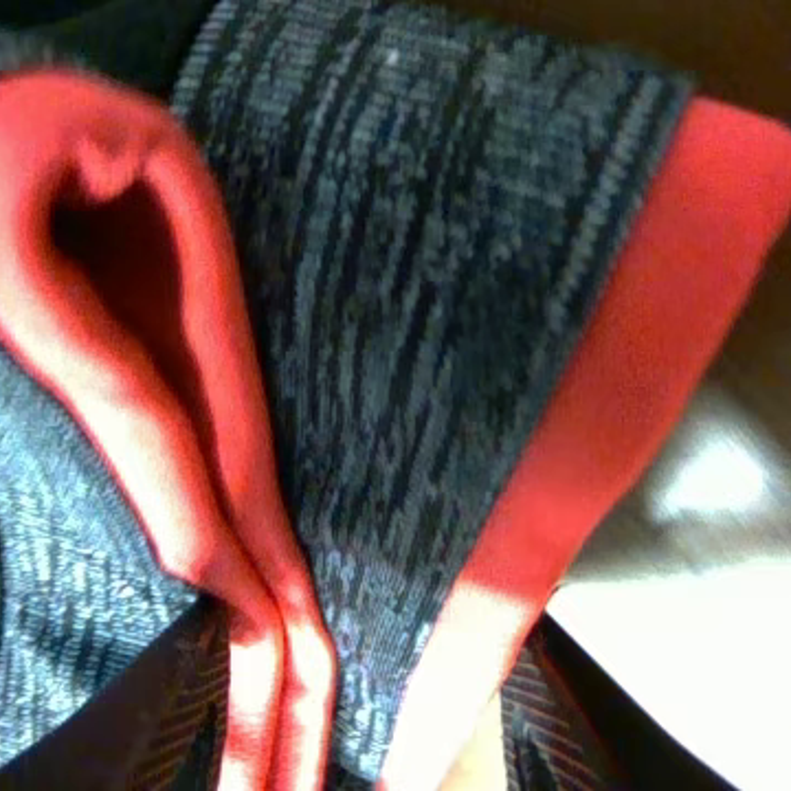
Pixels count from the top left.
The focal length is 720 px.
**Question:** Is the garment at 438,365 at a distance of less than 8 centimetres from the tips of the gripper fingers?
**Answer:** Yes

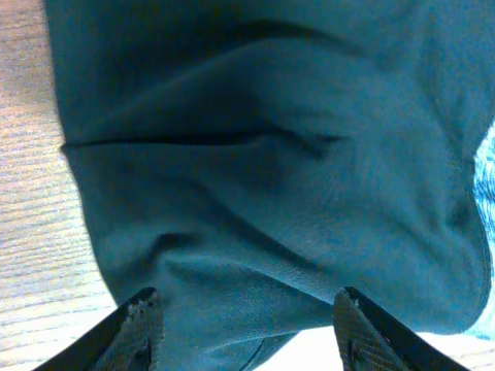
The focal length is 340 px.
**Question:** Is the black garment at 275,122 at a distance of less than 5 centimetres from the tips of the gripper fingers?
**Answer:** No

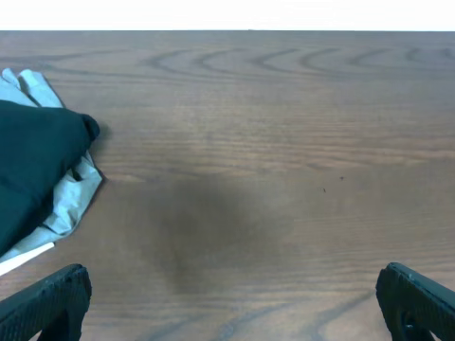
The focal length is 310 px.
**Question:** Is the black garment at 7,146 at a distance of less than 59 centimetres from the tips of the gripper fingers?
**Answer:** Yes

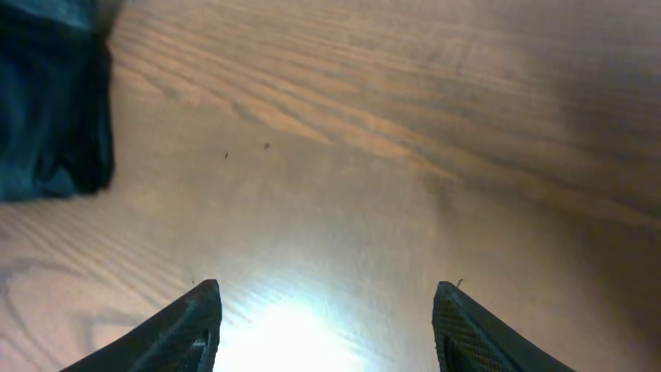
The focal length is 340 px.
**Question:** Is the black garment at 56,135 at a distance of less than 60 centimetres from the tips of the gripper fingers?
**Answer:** Yes

